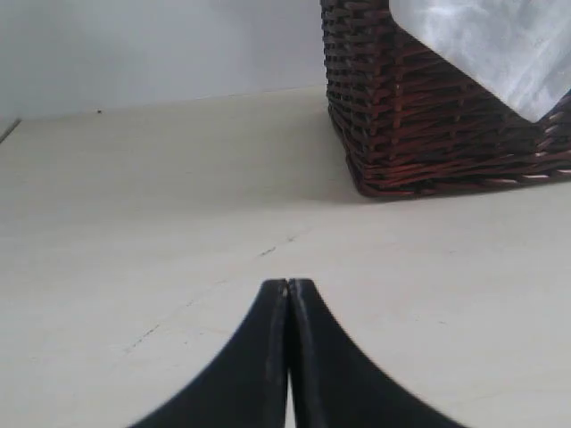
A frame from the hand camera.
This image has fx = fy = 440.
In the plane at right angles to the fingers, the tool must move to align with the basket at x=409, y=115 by 0.11 meters to the right and 0.00 meters up.
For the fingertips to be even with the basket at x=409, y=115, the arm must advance 0.28 meters.
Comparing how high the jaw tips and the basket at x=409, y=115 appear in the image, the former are lower.
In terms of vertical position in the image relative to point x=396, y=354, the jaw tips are further up.
